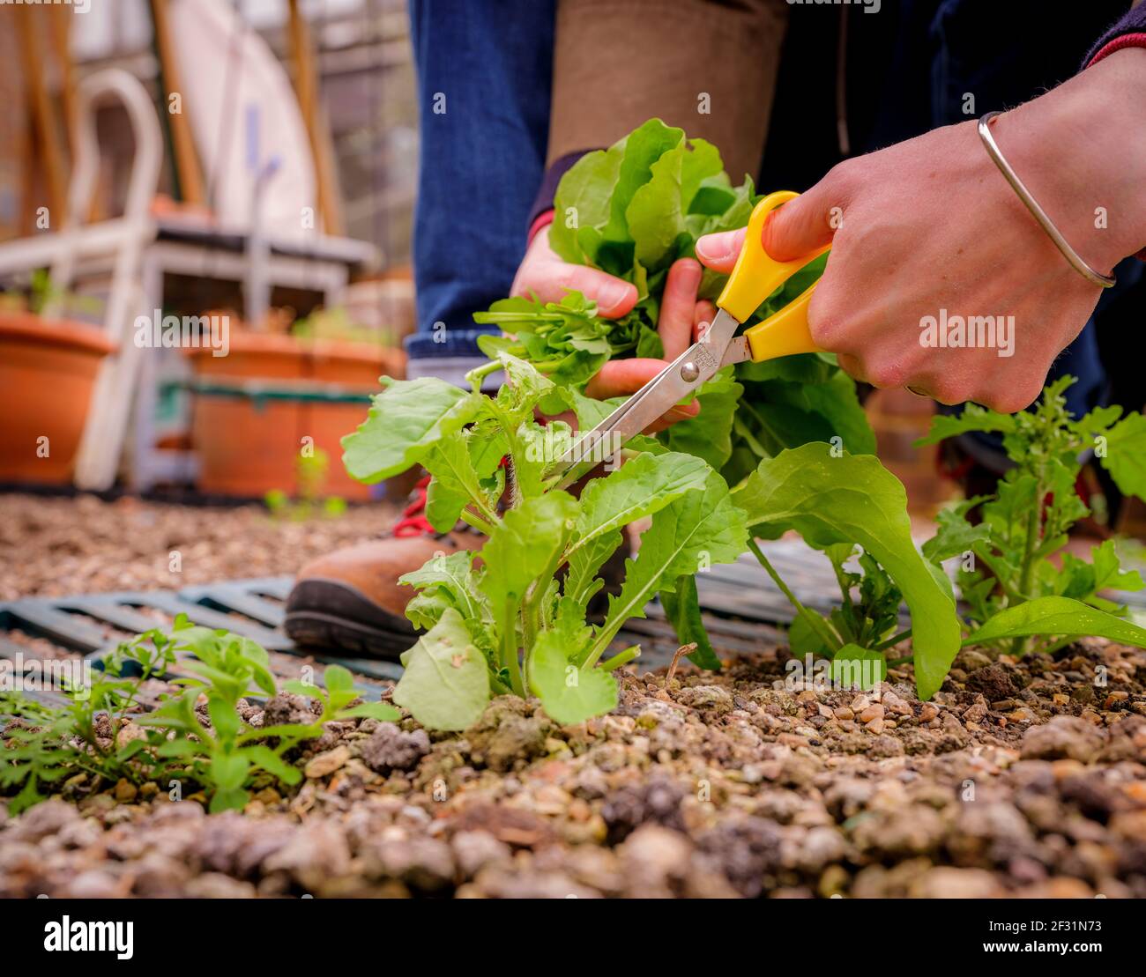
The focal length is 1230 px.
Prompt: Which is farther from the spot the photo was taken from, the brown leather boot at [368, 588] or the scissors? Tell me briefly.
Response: The brown leather boot, it's more distant.

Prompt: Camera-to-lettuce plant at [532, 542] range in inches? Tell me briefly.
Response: Its depth is about 18.3 inches.

